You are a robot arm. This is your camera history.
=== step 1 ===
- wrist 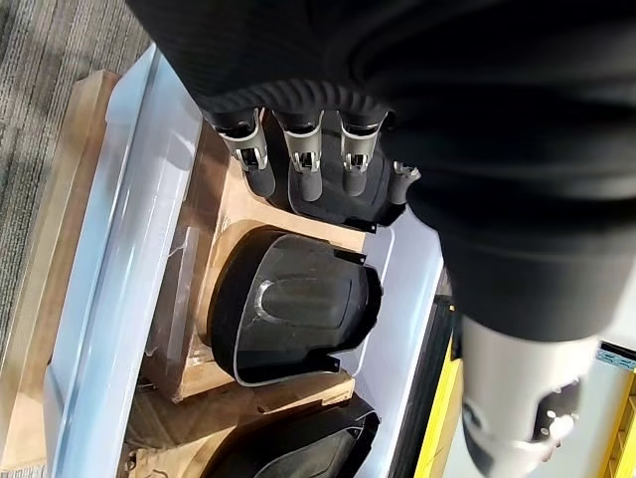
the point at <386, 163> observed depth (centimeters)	37
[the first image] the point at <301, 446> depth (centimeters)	29
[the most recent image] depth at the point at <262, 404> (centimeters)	30
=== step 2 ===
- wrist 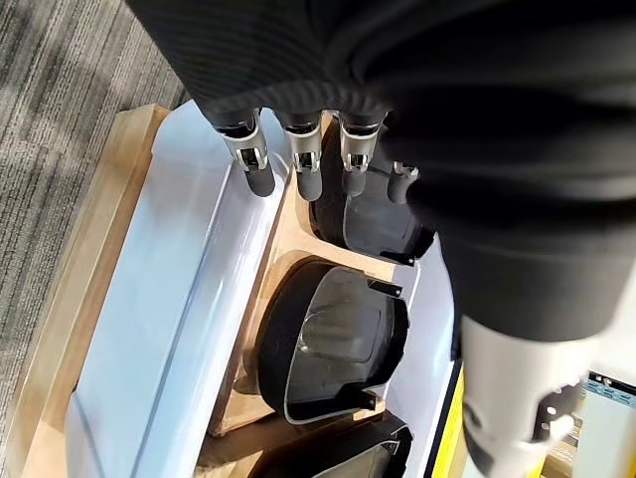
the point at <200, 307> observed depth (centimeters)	16
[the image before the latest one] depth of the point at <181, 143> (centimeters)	15
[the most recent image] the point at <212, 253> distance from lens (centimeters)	16
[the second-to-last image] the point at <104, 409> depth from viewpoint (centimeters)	16
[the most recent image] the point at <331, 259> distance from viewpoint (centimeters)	30
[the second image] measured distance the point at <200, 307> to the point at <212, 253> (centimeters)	3
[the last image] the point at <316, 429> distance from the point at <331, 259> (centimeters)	17
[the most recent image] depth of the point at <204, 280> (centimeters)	16
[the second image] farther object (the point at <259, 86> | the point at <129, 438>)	point at <129, 438>
